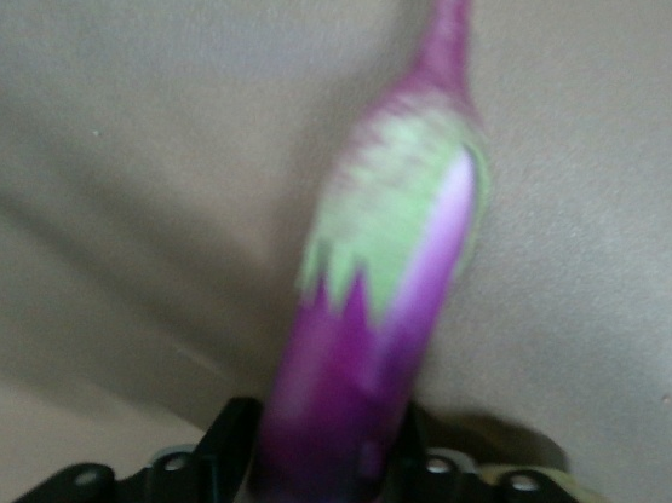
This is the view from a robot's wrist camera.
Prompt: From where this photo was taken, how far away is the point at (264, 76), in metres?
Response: 0.123 metres, roughly.

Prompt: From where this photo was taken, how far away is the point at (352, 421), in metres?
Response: 0.114 metres, roughly.

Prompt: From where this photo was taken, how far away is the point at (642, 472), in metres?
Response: 0.157 metres, roughly.

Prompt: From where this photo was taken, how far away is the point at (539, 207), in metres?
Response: 0.132 metres, roughly.

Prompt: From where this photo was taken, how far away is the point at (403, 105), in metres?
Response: 0.112 metres, roughly.

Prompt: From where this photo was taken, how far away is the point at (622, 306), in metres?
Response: 0.140 metres, roughly.

